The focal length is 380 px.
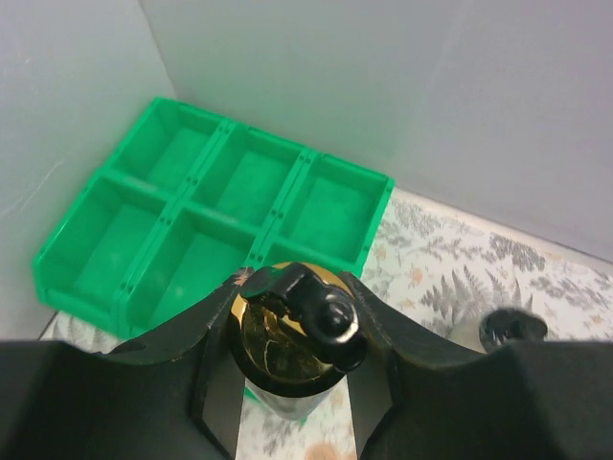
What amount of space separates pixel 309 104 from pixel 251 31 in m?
0.120

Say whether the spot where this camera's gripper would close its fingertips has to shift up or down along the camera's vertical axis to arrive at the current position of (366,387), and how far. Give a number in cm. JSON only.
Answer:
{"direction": "down", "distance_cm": 1.7}

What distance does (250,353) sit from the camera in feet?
0.344

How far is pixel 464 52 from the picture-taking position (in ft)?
1.233

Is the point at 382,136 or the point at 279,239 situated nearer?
the point at 279,239

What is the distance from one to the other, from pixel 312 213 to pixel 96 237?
30.3 cm

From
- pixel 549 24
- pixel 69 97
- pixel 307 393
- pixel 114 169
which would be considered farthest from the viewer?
pixel 114 169

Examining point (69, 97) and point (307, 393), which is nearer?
point (307, 393)

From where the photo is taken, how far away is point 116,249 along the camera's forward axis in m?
0.519

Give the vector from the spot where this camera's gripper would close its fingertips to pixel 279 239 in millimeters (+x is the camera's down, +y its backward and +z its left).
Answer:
(-11, -298, 22)

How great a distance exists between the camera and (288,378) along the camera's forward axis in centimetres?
10.2

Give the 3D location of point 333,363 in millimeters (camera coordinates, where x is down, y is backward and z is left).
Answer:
(33, -96, -9)

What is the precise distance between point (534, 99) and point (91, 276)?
22.62 inches

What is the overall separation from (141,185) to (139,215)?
0.080 meters

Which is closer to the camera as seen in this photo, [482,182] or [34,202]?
[34,202]

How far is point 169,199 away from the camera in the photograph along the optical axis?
46.5 cm

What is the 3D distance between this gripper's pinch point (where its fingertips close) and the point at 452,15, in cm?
33.6

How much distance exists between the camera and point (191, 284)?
501 mm

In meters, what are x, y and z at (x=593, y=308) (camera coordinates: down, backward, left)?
(0.101, -0.504, -0.400)

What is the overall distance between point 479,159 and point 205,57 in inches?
15.54

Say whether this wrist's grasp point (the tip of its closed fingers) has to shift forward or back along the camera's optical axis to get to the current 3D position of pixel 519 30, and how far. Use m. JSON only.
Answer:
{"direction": "forward", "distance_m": 0.189}

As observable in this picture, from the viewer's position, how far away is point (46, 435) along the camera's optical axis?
35mm

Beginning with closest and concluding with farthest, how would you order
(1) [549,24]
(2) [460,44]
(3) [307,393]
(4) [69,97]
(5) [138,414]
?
(5) [138,414]
(3) [307,393]
(1) [549,24]
(2) [460,44]
(4) [69,97]

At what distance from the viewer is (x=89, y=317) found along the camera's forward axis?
452 mm

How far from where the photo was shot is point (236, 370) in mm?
108

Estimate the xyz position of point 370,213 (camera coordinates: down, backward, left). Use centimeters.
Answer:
(-2.9, -53.7, -10.2)

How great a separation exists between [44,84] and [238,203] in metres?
0.268
